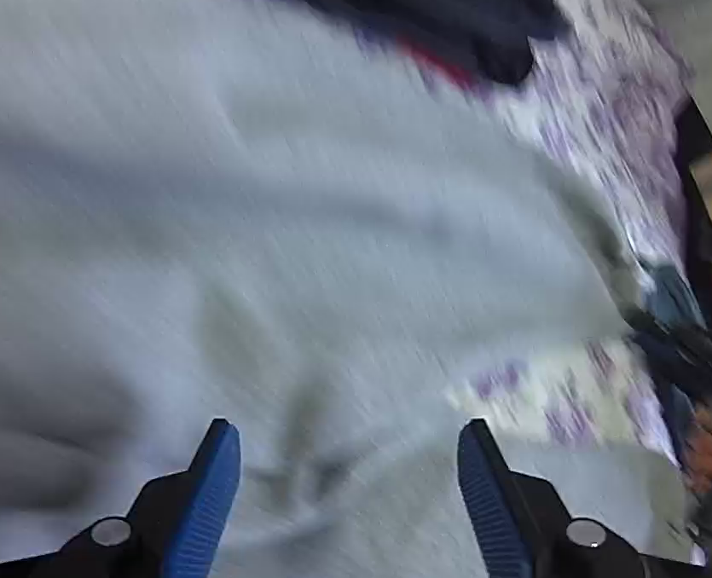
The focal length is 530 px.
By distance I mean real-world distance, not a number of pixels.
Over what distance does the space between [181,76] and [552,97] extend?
0.529 m

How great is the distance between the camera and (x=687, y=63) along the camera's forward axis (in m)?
0.843

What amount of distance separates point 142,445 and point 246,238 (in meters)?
0.088

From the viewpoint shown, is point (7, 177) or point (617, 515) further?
point (617, 515)

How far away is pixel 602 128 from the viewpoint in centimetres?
71.6

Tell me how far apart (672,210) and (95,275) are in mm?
937

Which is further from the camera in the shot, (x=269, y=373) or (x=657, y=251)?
(x=657, y=251)

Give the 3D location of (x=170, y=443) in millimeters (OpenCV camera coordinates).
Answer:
(-53, 44, 138)

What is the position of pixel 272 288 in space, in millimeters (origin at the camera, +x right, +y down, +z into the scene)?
(-31, 0, 191)

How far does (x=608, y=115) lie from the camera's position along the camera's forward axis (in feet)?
2.431

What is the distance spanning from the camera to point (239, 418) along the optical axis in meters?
0.159

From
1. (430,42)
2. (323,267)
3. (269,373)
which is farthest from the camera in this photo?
(430,42)

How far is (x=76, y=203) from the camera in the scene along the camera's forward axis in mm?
146

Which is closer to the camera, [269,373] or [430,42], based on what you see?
[269,373]

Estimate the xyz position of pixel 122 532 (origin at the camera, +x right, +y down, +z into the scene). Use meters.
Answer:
(-0.039, 0.040, 0.075)

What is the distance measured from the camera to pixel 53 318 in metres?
0.129

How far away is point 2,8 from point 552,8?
39.5 cm

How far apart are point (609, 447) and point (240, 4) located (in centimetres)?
37.3

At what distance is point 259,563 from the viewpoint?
0.477 ft

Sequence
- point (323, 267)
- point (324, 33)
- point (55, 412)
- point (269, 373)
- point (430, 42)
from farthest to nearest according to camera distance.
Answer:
1. point (430, 42)
2. point (324, 33)
3. point (323, 267)
4. point (269, 373)
5. point (55, 412)

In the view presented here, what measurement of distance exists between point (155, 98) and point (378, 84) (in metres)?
0.159

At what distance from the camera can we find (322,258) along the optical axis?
215mm

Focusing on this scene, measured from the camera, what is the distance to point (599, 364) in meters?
0.377
